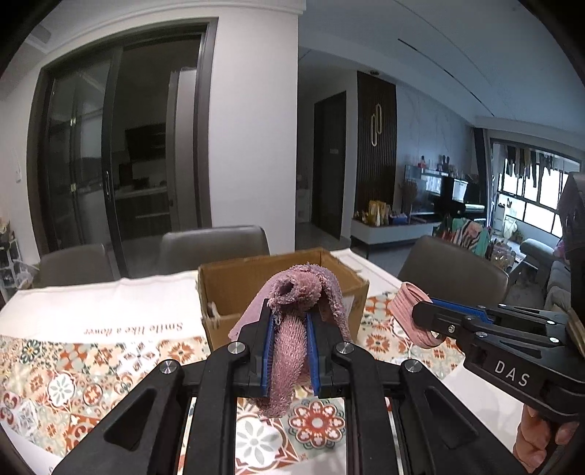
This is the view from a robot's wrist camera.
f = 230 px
From the lens, point [153, 82] is about 6.8 ft away.
Seen from the camera, point [333, 390] lies at a depth of 0.2 ft.
Of point [240, 352] and point [129, 236], the one with the larger depth is point [129, 236].
Depth comparison of point [227, 136] and point [422, 186]: the farther is point [422, 186].
In the real scene, point [457, 149] and point [240, 352] are separated by 15.0 ft, point to point.
Point [457, 149] is at a depth of 9.7 ft.
